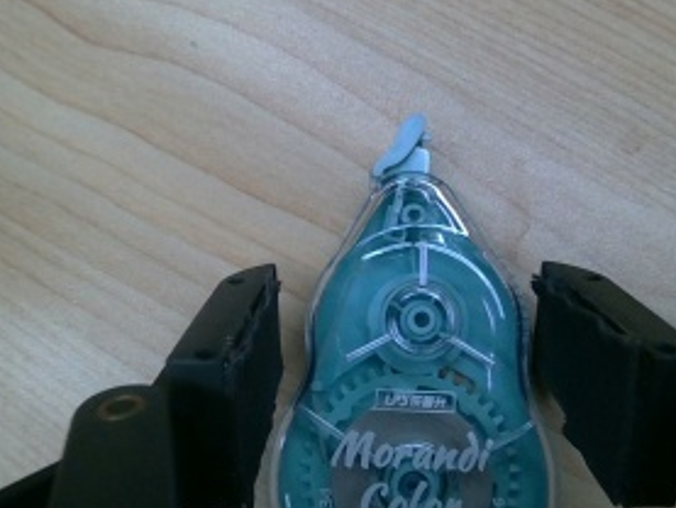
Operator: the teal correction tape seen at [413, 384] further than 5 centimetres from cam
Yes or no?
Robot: Yes.
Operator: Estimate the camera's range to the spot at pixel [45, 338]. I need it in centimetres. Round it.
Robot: About 11 centimetres.
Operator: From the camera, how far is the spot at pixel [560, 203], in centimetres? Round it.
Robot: About 11 centimetres.
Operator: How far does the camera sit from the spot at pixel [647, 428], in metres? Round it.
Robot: About 0.06 metres.
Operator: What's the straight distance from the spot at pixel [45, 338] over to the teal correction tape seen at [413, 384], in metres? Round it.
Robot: About 0.08 metres.
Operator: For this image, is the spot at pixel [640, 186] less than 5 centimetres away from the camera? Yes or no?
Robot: No.
